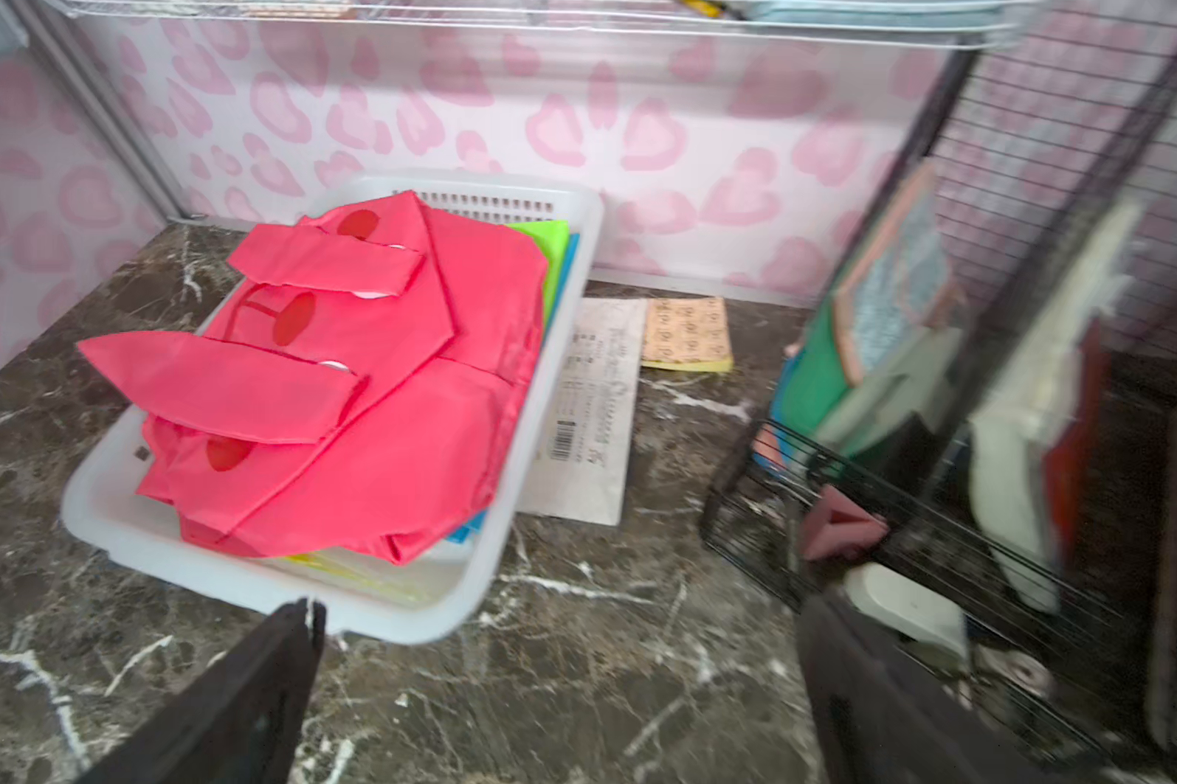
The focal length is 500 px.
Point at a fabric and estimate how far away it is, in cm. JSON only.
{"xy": [376, 487], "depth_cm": 27.2}
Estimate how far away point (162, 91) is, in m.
0.569
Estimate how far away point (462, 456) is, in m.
0.272
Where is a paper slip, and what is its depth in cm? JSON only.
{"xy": [573, 487], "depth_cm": 36.6}
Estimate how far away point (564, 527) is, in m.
0.355
